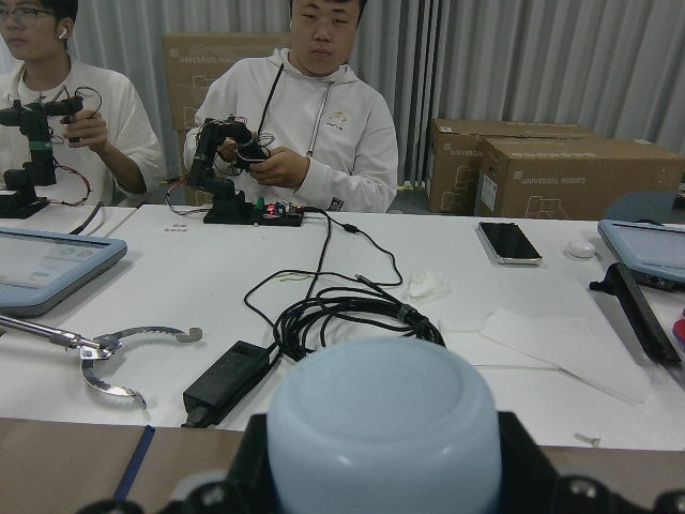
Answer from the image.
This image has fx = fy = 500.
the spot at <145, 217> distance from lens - 40.3 in
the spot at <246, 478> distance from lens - 4.6 in
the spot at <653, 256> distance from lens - 33.0 in
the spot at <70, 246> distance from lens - 32.8 in
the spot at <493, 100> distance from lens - 123.1 in
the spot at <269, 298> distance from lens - 30.1 in
